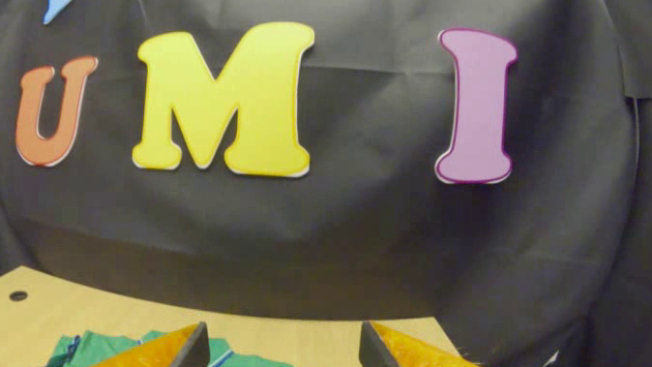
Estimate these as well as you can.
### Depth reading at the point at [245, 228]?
20.8 inches

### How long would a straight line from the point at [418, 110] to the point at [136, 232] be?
23.1 inches

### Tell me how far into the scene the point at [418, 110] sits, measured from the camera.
19.2 inches

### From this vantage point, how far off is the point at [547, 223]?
19.7 inches

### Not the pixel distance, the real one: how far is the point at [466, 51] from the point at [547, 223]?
15.5 inches

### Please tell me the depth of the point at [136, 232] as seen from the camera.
20.8 inches

